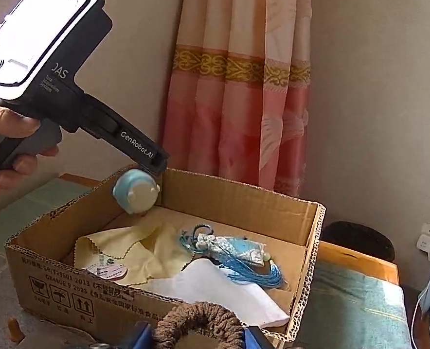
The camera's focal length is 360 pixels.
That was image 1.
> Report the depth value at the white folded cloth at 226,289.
32.7 centimeters
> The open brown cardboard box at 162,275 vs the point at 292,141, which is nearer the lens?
the open brown cardboard box at 162,275
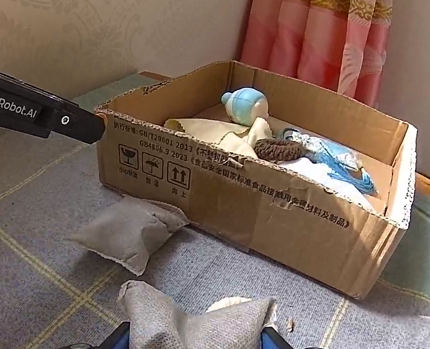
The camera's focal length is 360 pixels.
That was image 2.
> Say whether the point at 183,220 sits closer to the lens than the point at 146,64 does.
yes
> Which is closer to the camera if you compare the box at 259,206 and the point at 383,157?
the box at 259,206
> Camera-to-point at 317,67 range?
83.0 centimeters
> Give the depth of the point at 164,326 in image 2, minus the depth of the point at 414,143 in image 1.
-97.3 centimeters
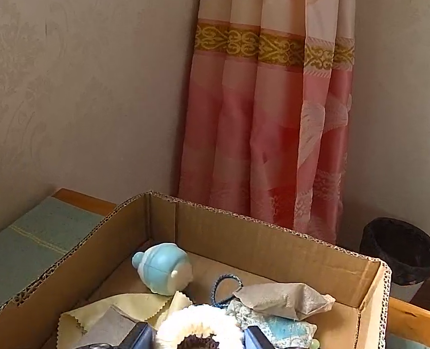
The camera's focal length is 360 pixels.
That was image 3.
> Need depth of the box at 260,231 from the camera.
33.7 centimeters
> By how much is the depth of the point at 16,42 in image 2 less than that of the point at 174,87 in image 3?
36.2 centimeters
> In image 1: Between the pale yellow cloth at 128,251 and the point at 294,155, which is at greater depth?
the point at 294,155
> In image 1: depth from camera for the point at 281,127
92.0 centimeters
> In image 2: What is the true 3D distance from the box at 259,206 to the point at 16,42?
35.9 centimeters
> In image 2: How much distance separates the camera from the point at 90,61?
50.9 centimeters
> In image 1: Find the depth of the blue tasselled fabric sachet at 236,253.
37.5 centimeters
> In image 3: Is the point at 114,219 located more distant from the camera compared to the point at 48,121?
no
